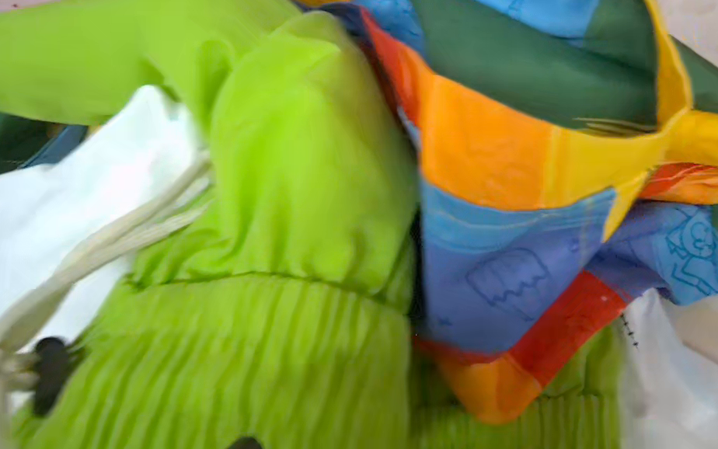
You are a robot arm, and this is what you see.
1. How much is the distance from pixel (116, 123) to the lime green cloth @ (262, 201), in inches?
3.2 in
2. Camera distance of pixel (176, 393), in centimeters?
14.5 cm
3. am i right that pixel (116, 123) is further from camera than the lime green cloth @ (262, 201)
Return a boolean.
True
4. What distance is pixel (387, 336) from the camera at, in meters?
0.149 m
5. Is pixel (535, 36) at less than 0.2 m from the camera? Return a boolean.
True
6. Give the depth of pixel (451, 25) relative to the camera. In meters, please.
0.166 m
